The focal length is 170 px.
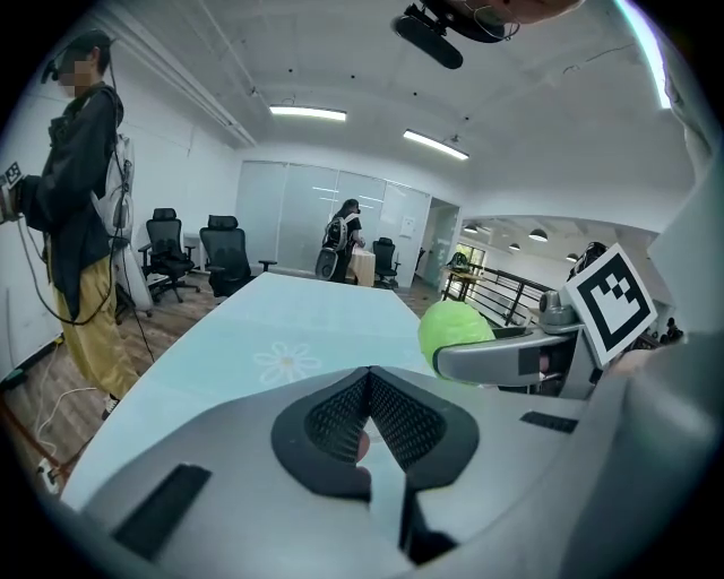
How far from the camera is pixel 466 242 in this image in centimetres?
489.4

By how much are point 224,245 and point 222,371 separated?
1648 mm

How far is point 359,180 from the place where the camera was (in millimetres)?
3191

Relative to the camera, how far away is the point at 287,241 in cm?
327.2

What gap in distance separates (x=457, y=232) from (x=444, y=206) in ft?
2.533

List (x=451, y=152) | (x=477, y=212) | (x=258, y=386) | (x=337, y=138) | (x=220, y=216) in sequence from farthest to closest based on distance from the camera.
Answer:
(x=477, y=212) → (x=337, y=138) → (x=451, y=152) → (x=220, y=216) → (x=258, y=386)

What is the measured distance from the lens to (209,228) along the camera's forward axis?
1.267 meters

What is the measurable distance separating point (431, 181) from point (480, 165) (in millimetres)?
1371

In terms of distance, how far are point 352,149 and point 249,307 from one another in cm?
374.8

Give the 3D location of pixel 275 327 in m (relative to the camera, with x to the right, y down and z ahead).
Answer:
(-0.259, 0.121, 0.465)

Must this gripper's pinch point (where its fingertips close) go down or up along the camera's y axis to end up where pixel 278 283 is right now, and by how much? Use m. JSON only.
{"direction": "up", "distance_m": 0.069}

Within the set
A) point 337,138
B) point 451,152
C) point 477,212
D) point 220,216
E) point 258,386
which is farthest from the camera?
point 477,212

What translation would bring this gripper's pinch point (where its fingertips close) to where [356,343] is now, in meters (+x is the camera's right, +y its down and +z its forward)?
(-0.026, 0.113, 0.374)

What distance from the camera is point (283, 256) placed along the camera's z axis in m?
3.335

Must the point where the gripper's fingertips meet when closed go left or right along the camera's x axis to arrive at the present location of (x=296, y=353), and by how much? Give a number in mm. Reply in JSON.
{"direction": "left", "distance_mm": 172}

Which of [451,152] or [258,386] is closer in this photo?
[258,386]

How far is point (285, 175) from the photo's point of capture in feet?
9.394

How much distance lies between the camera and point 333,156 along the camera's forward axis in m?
2.920

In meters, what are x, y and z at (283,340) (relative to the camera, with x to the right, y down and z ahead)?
(-0.213, 0.146, 0.420)

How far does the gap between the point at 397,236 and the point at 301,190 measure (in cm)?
226.6

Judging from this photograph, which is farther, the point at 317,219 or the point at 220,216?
the point at 317,219

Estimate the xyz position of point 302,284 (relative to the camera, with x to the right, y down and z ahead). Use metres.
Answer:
(-0.308, -0.011, 0.841)

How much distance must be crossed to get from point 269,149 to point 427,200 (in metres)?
3.559

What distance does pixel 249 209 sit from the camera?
9.529ft

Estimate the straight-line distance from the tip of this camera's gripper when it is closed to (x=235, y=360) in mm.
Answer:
372

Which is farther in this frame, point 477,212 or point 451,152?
point 477,212

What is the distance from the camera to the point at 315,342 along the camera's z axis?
44.8 centimetres
